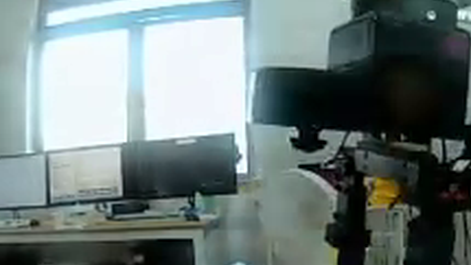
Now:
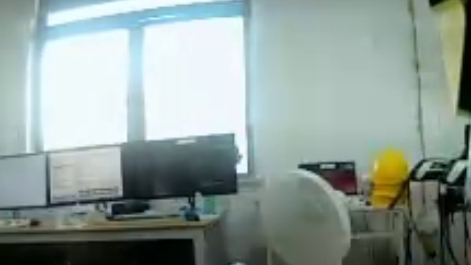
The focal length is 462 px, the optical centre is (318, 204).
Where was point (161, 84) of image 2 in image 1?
[161, 84]
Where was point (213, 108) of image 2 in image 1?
[213, 108]
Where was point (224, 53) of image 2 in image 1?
[224, 53]
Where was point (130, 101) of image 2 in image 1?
[130, 101]
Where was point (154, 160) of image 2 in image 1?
[154, 160]
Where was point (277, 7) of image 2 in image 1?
[276, 7]
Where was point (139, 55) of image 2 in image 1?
[139, 55]
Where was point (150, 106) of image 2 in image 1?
[149, 106]
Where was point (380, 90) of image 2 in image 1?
hidden
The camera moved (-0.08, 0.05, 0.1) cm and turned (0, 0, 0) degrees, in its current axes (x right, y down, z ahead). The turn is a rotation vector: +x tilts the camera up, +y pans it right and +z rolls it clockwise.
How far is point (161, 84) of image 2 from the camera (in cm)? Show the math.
Match in image 1: (161, 84)
Lens distortion: too large to triangulate
Estimated depth ≈ 282.6 cm
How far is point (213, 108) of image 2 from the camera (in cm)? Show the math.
Match in image 1: (213, 108)
Lens distortion: small
Corrected for the turn = (213, 108) rotated by (0, 0, 0) degrees = (213, 108)
Disparity in x = 213 − 213 = 0 px, too small to triangulate
Estimated depth ≈ 284.3 cm
